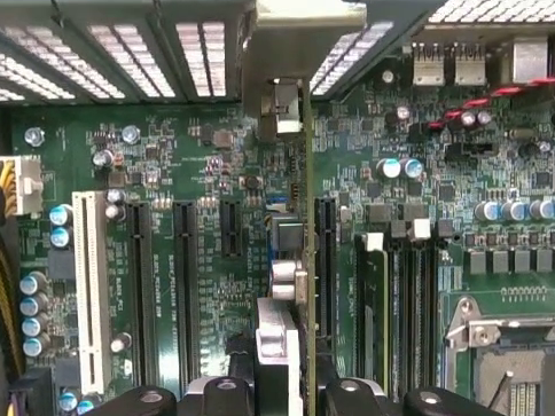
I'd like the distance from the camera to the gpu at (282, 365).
Approximately 11.8cm.

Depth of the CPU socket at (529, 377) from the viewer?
Approximately 21.6cm.

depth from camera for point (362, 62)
Approximately 14.5cm.

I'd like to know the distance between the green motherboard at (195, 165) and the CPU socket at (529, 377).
Approximately 18.5cm.

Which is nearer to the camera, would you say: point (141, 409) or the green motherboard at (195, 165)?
Point (141, 409).

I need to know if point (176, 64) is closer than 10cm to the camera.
Nope.

